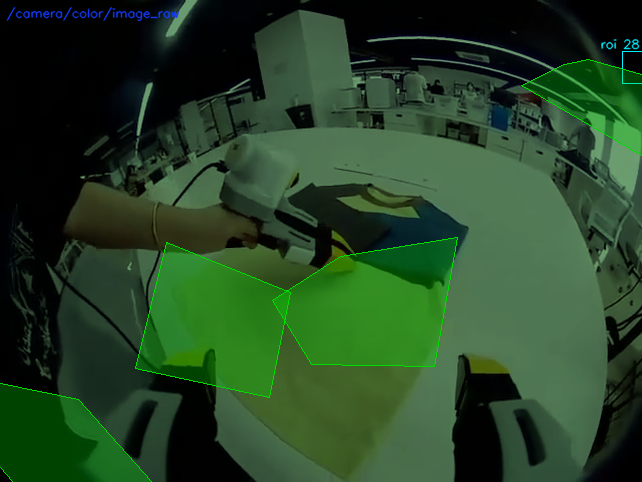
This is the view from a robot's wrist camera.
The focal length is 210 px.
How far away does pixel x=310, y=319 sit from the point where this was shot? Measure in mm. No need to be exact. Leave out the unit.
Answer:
234
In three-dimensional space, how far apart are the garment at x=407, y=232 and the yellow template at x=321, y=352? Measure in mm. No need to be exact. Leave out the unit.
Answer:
222
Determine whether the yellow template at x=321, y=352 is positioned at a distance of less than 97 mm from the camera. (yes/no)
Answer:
No.
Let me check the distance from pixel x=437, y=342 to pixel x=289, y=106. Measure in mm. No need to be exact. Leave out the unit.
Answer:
3353
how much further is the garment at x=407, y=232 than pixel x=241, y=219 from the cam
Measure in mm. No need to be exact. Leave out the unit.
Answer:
117
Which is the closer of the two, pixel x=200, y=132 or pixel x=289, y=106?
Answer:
pixel x=289, y=106
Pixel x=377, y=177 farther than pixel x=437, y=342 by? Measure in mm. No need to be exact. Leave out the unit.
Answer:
306
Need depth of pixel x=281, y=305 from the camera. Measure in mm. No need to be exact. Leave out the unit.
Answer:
253
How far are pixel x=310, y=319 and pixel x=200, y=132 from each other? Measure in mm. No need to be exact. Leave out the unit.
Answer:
6905
